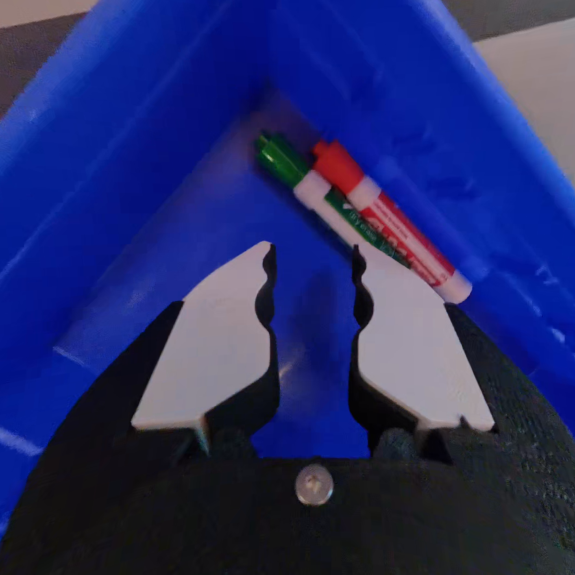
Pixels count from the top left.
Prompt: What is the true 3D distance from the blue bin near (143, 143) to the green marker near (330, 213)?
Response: 8.8 centimetres

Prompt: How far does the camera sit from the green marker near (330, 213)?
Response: 15.8 centimetres

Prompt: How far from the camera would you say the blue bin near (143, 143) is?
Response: 10.4 centimetres

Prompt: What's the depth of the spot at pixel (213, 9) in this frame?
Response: 7.9 centimetres

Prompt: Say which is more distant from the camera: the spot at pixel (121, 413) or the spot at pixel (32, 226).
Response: the spot at pixel (32, 226)

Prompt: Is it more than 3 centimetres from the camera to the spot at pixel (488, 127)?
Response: yes

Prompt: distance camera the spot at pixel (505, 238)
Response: 11.5 centimetres

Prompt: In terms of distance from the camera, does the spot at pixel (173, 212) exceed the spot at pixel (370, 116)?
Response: yes

